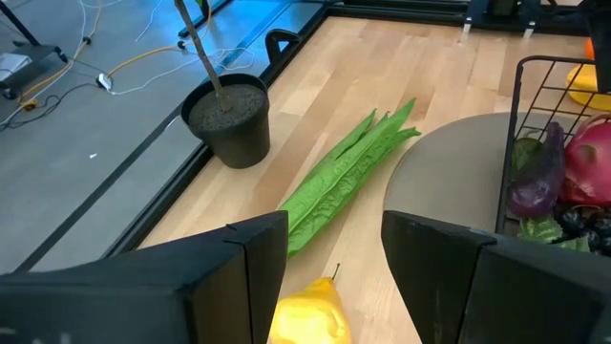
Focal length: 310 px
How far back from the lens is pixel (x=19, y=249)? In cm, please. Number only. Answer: 151
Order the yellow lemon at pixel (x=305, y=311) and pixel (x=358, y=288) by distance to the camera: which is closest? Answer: yellow lemon at pixel (x=305, y=311)
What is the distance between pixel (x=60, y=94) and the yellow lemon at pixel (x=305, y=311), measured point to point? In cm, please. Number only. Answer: 310
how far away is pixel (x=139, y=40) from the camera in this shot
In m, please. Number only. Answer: 3.04
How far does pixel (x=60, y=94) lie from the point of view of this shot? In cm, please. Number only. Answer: 249
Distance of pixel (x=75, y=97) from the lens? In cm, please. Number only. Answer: 244
